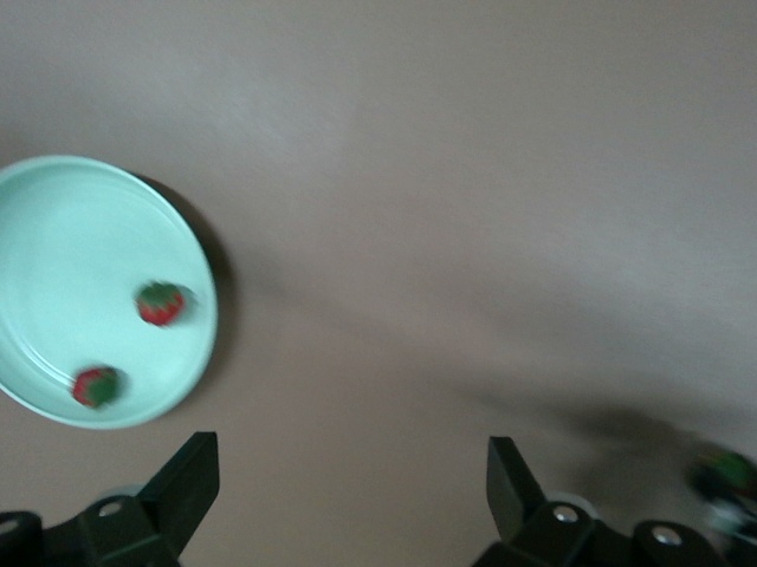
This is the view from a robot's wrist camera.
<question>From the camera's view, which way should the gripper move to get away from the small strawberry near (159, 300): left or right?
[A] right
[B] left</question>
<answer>[A] right</answer>
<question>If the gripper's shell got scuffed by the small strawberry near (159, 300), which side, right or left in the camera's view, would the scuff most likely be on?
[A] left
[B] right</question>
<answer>[A] left</answer>
